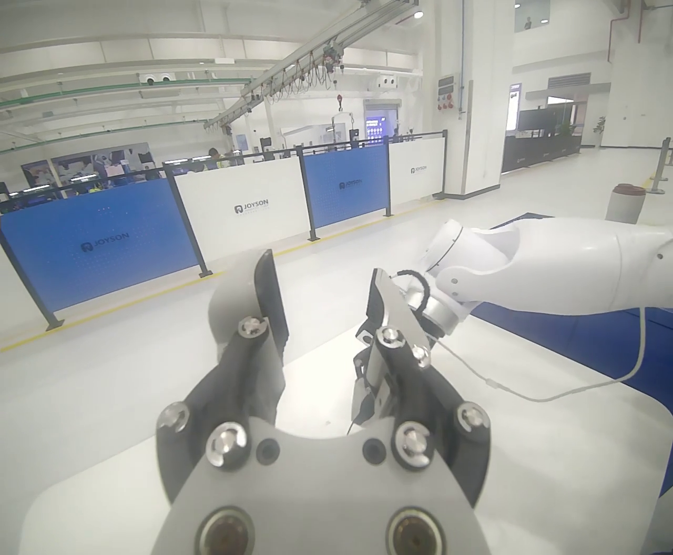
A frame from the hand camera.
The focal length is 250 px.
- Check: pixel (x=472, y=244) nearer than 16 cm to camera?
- No
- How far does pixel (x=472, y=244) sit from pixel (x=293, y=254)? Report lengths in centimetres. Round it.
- Roughly 293 cm
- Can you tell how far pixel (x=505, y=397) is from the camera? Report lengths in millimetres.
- Roughly 456 mm
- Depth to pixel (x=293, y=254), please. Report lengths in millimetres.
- Roughly 3160 mm
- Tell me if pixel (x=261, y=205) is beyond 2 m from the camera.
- Yes
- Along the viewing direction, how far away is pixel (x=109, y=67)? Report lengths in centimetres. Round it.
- Roughly 367 cm
